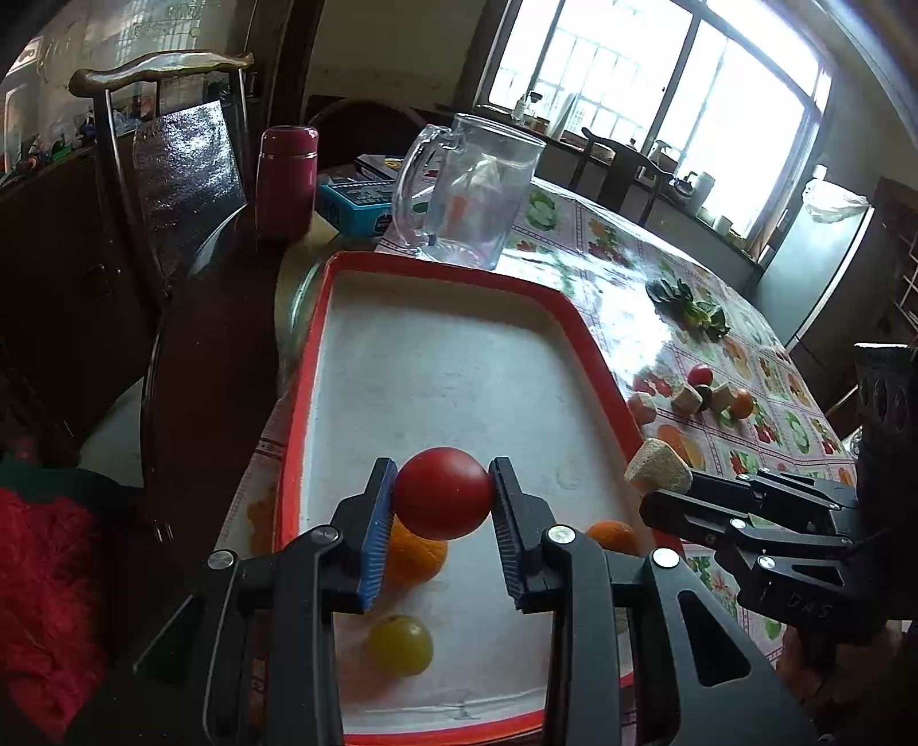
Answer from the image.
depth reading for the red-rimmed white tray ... 240 mm
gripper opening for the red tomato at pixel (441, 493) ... 31 mm
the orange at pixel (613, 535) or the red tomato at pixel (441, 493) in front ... the red tomato
